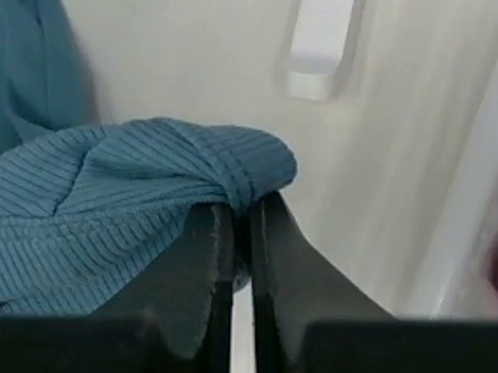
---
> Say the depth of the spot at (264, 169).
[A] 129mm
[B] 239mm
[A]
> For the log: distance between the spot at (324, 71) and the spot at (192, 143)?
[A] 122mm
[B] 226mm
[B]
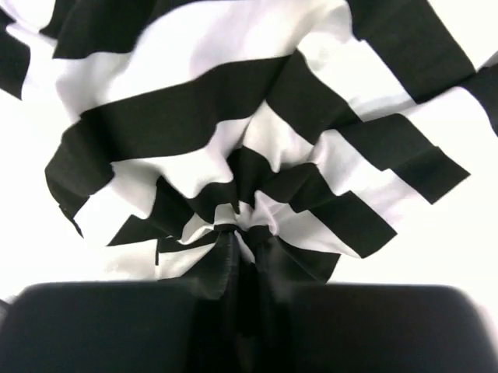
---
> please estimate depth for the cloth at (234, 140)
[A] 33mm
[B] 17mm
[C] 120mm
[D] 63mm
[C]
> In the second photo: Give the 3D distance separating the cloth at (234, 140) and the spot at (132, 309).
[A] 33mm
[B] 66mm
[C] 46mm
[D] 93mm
[D]
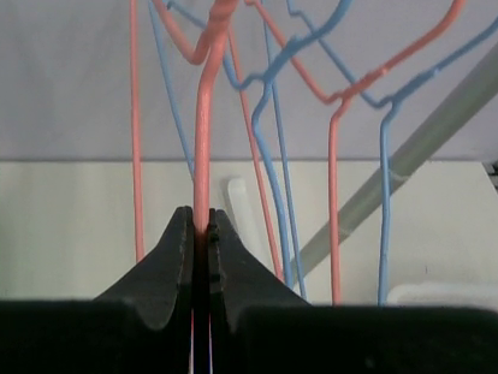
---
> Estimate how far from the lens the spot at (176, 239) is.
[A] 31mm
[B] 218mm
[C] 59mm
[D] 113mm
[D]
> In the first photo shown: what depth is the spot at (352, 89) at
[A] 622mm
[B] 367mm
[B]
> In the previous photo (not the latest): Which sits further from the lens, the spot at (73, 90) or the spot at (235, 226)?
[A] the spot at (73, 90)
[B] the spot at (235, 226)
[B]
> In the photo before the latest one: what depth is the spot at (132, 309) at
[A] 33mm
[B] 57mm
[A]
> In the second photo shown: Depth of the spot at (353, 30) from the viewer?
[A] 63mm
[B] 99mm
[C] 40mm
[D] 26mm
[B]
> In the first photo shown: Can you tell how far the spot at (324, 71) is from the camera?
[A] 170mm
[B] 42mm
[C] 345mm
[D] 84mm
[C]
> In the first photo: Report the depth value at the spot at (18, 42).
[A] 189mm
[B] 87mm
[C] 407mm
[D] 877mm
[C]
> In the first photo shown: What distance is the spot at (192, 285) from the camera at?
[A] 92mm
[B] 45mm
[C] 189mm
[A]
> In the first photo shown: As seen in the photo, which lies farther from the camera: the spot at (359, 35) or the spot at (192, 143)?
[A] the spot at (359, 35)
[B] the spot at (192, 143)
[A]
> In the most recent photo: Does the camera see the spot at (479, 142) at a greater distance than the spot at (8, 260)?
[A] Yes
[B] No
[A]
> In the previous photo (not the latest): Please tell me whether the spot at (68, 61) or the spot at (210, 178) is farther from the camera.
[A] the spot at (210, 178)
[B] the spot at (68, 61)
[A]
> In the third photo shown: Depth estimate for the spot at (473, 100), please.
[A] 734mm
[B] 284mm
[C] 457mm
[B]
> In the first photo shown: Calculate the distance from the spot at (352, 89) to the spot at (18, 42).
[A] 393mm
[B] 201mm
[B]
